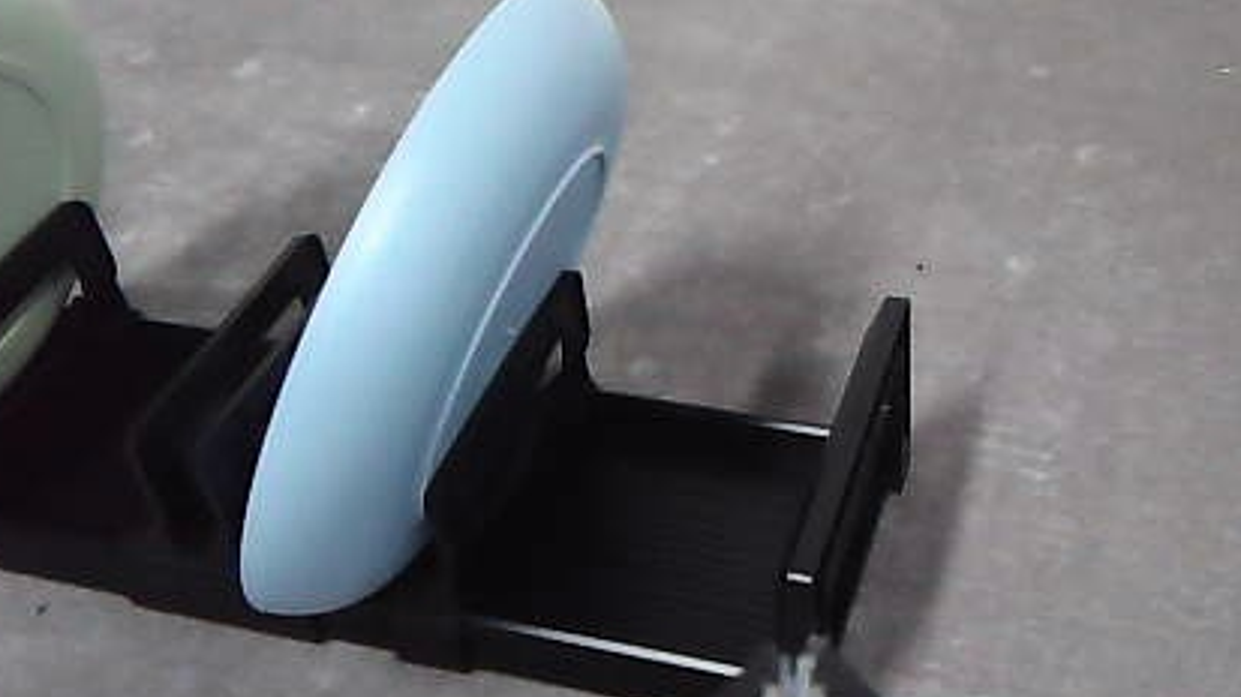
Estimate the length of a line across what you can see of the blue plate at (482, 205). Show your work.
Physical size ≈ 17.9 cm
Opposite edges: (265, 608), (597, 2)
Apparent size = √((597 − 265)² + (608 − 2)²) = 691 px
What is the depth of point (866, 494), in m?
0.436
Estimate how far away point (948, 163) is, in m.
0.606
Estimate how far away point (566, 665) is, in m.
0.413
